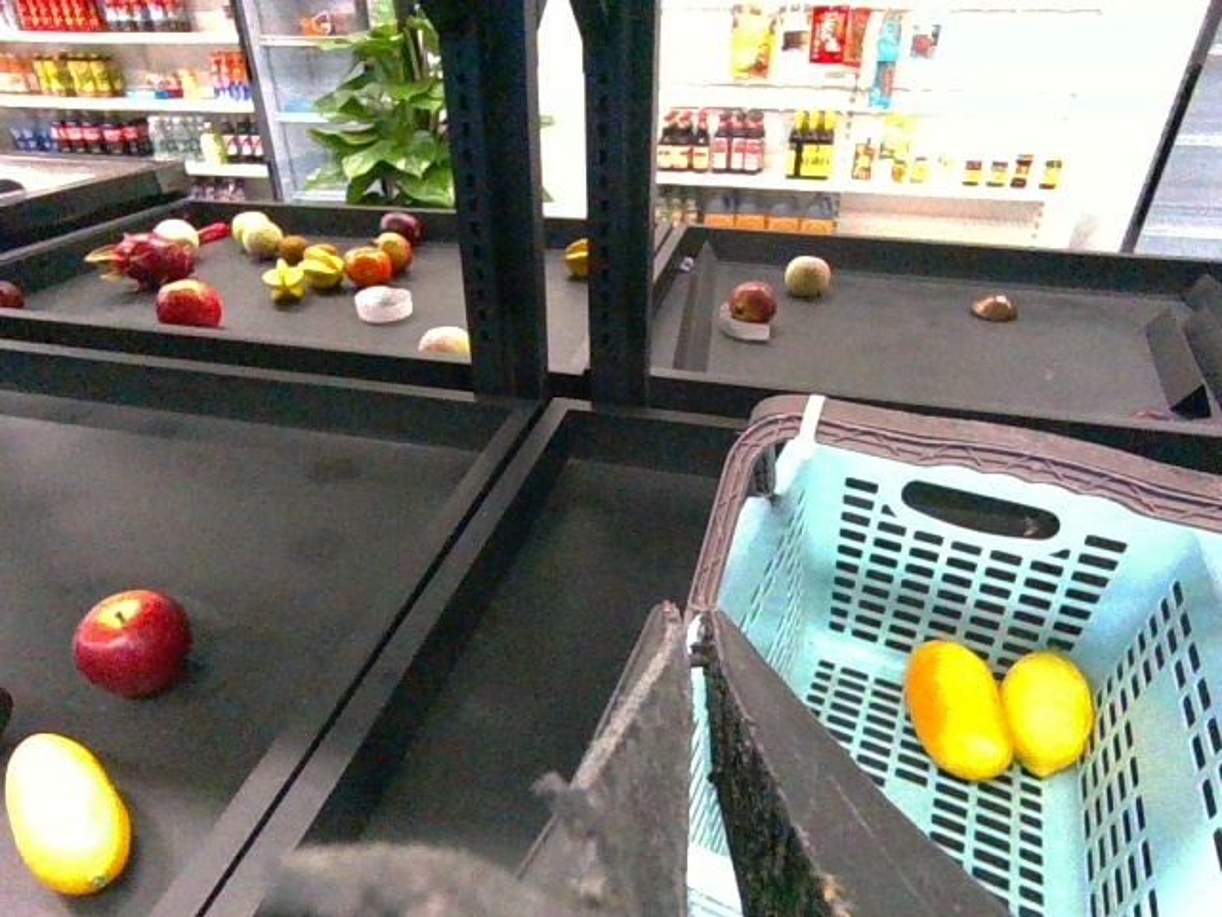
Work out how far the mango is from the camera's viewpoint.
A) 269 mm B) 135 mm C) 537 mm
C) 537 mm

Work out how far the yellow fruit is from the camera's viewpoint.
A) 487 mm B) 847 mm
A) 487 mm

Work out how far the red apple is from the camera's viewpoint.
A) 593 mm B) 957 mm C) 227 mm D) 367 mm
A) 593 mm

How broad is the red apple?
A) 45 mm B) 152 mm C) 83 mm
C) 83 mm

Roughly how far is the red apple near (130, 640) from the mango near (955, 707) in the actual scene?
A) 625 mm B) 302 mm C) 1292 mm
A) 625 mm

